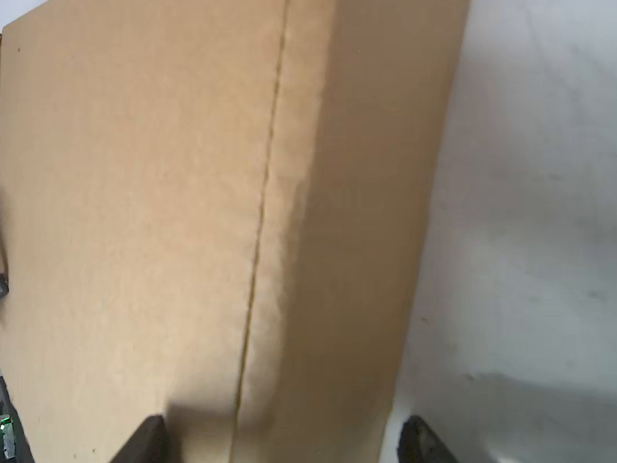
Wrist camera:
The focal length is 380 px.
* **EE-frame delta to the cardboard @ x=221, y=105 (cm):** 1.4 to the left; 7.2 up; 1.8 forward
